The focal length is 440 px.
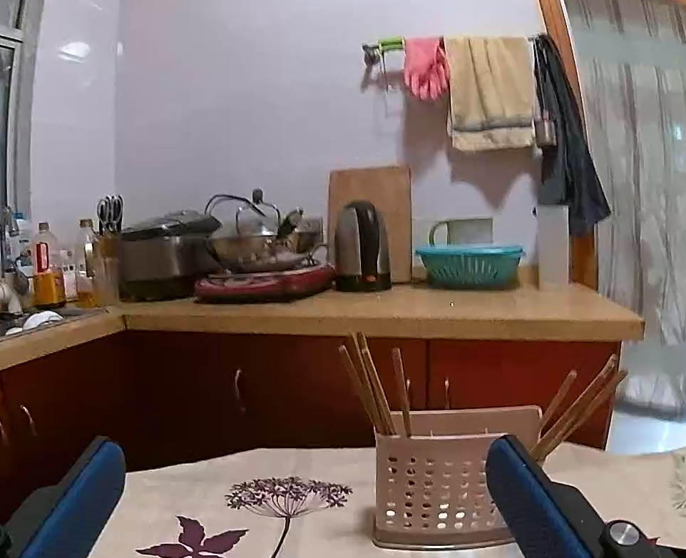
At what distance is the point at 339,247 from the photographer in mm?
1145

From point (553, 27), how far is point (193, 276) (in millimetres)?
1357

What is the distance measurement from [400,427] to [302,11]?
4.770 ft

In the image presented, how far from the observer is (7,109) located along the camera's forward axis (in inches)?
48.39

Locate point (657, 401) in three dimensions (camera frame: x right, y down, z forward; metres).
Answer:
(1.202, 0.421, 1.299)

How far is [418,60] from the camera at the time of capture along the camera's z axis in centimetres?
115.9

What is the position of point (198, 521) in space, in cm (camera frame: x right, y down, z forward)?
(-17.8, 30.2, 46.9)

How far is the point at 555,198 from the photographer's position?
1.11 metres

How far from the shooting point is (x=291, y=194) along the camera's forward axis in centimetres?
143.9

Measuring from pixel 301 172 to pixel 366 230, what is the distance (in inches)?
17.78

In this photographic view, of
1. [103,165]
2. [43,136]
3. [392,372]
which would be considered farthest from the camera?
[103,165]

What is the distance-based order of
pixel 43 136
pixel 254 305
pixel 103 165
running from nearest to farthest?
pixel 254 305 → pixel 43 136 → pixel 103 165

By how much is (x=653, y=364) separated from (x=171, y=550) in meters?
1.62

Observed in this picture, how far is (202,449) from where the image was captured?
0.97m

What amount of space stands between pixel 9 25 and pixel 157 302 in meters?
1.42

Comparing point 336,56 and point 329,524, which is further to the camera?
point 336,56

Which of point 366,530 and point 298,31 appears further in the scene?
point 298,31

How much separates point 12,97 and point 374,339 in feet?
5.21

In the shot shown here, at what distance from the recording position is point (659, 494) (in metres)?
0.43

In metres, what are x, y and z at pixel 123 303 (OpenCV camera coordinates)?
(-0.609, 0.060, 1.113)

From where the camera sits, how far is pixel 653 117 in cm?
124.4

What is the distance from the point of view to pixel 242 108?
4.789 ft

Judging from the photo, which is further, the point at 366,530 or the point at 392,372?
the point at 392,372
